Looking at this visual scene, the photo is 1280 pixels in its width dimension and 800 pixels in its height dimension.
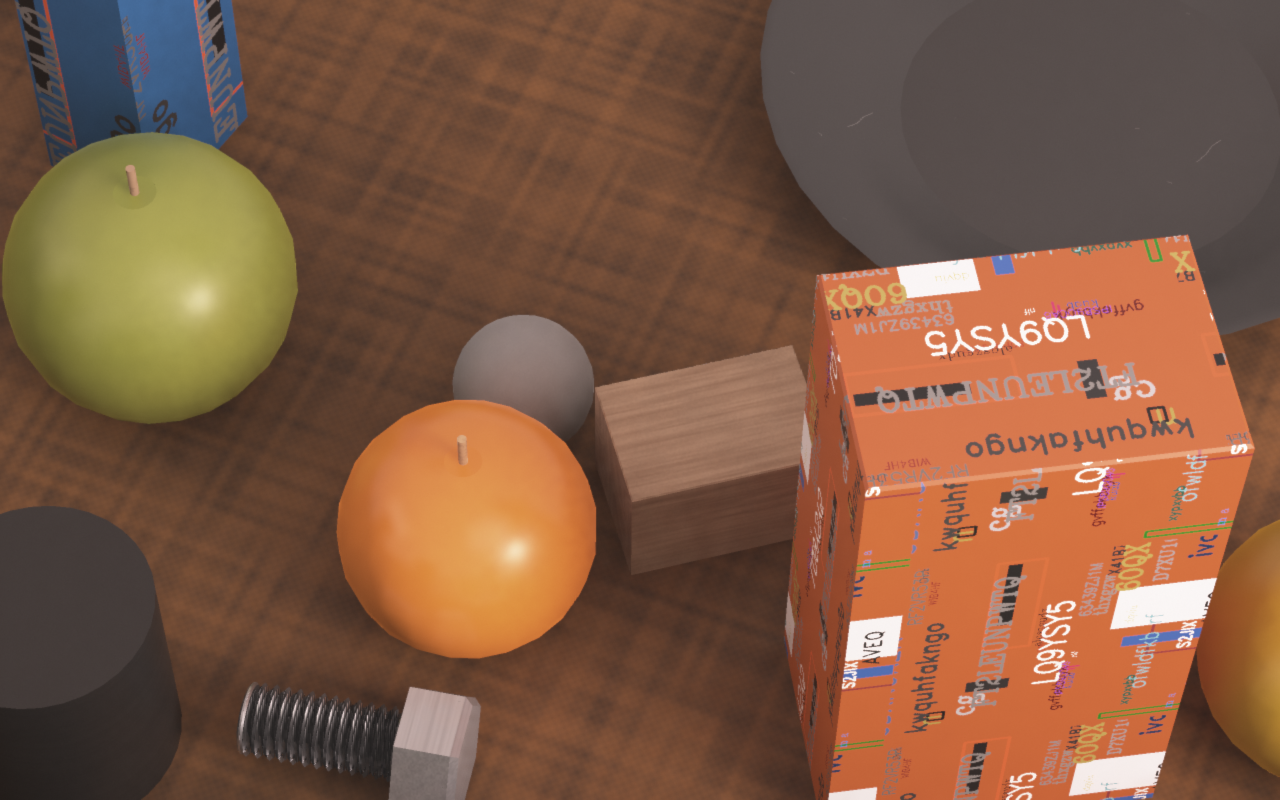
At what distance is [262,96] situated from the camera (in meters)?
0.98

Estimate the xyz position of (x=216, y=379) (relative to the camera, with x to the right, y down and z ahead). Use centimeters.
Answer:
(-11.6, -0.6, 87.3)

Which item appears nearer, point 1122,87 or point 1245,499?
point 1245,499

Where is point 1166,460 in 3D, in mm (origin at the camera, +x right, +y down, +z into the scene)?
(117, 13, 709)

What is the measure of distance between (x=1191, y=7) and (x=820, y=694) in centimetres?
30.5

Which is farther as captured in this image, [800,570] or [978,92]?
[978,92]

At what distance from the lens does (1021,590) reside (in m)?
0.75

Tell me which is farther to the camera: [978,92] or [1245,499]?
[978,92]

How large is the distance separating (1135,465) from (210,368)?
0.28 m

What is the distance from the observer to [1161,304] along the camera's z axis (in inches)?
28.85

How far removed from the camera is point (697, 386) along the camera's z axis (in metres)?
0.87

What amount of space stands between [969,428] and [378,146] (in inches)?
12.33

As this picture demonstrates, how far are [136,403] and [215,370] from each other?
0.078ft

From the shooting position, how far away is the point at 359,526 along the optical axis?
2.725 ft

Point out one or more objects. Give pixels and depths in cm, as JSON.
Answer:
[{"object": "bolt", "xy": [368, 737], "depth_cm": 82.7}, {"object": "box", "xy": [1008, 521], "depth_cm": 72.0}]

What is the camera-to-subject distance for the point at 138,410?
87.6 cm

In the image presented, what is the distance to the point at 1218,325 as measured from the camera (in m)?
0.90

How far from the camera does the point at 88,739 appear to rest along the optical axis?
802 mm
